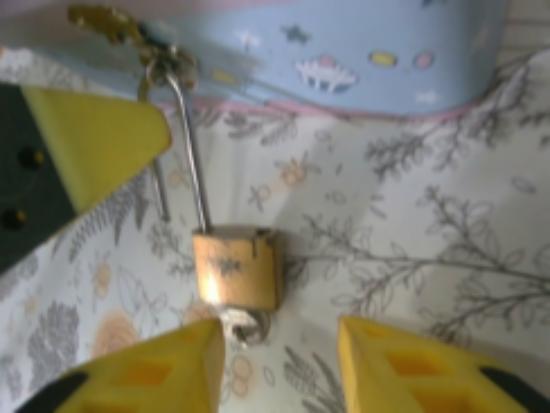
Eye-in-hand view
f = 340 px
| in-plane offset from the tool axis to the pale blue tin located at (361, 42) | right 1.7 cm, up 7.3 cm |
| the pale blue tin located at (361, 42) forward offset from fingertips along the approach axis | 0.9 cm |
